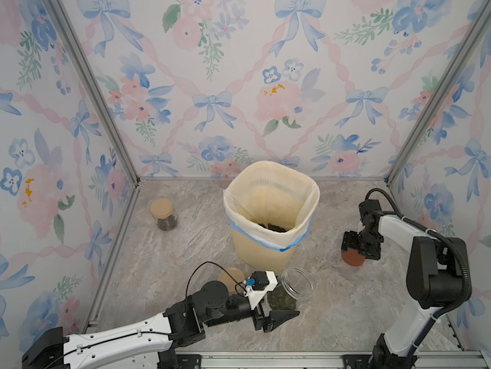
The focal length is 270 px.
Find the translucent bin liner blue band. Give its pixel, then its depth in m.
(272, 208), 0.997 m
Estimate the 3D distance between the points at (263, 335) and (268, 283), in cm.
36.5
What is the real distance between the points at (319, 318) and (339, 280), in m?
0.157
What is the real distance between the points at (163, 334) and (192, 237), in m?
0.536
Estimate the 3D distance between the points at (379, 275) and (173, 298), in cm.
71.6
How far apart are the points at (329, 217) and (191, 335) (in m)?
0.752
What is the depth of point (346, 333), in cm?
82.3
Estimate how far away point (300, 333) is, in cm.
82.3
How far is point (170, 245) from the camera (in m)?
1.017
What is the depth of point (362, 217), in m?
0.849
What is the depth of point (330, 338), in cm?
81.4
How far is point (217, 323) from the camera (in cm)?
58.1
